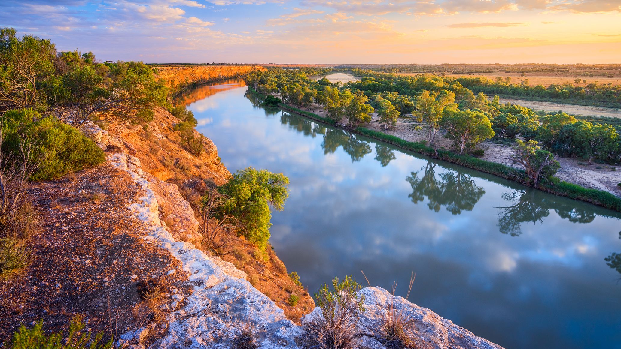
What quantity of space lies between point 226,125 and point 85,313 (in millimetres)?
39038

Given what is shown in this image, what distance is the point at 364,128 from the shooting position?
4096 centimetres

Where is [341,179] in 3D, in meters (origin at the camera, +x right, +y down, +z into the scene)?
(2.62, 0.32, 25.44)

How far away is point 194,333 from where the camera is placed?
536cm

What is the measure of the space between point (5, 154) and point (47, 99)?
6.16 m

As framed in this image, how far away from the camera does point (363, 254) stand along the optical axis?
1517cm

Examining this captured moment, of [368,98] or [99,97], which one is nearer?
[99,97]

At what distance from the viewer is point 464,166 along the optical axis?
28818 mm

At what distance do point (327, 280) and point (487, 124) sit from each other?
2260 centimetres

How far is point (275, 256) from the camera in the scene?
1409 centimetres

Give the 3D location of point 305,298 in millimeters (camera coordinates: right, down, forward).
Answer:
(-215, 4669, 11299)

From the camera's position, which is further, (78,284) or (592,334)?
(592,334)

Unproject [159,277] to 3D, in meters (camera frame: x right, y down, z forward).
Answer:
(-3.36, 2.28, 6.46)

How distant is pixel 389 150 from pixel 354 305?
30632 millimetres

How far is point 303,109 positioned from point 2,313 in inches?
2087

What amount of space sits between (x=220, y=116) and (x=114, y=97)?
34.7m

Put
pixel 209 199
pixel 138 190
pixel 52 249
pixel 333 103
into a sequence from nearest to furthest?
pixel 52 249
pixel 138 190
pixel 209 199
pixel 333 103

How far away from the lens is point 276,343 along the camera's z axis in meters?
5.55

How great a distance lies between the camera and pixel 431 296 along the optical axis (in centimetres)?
1289

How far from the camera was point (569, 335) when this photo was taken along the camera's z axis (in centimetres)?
1142

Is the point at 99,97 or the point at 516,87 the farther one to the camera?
the point at 516,87

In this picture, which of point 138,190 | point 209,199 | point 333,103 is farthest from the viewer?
point 333,103

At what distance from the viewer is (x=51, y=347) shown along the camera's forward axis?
3229mm
